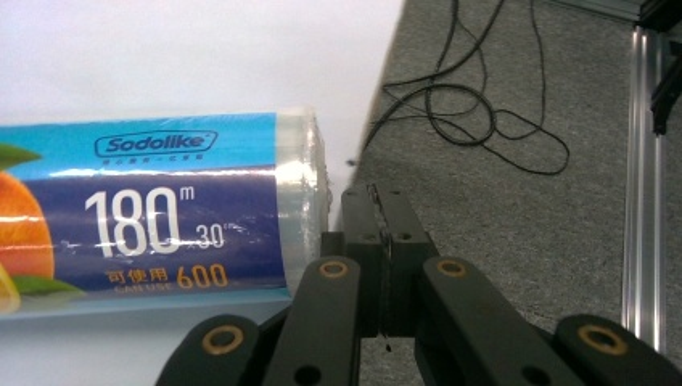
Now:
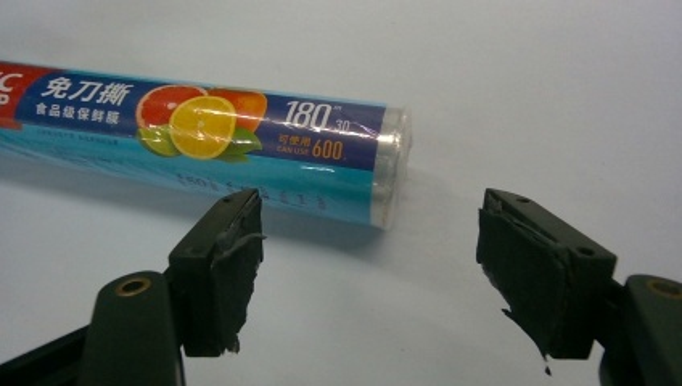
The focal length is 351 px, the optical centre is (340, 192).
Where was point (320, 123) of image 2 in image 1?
moved
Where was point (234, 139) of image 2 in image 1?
moved
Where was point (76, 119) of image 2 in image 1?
out of view
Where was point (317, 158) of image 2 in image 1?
moved
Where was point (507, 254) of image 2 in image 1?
on the gripper
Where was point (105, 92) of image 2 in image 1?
out of view
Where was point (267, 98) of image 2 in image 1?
moved
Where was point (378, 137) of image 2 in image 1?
moved
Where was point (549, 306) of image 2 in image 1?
on the gripper
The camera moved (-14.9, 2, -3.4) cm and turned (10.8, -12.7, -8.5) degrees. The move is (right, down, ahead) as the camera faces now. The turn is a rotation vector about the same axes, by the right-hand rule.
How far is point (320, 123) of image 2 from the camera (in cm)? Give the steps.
Same point in image 1: it moved, so can't triangulate
Depth ≈ 14.9 cm
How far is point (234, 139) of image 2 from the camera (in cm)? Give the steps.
Same point in image 1: it moved, so can't triangulate
Depth ≈ 15.4 cm
